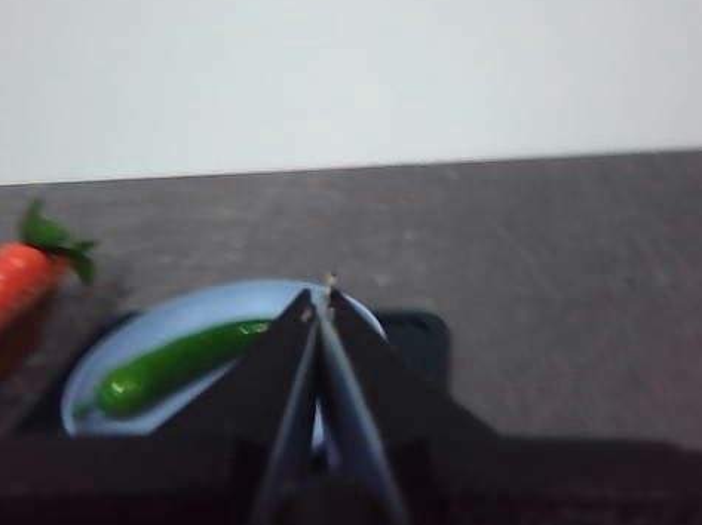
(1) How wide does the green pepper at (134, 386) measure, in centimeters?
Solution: I'd say 2.8 centimeters.
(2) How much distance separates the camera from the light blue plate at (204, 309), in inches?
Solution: Its depth is about 19.6 inches.
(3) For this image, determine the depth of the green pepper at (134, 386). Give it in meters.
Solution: About 0.410 meters.
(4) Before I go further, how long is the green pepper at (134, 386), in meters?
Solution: It comes to about 0.134 meters.
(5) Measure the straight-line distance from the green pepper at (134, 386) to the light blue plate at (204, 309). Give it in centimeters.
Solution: Best guess: 9.7 centimeters.
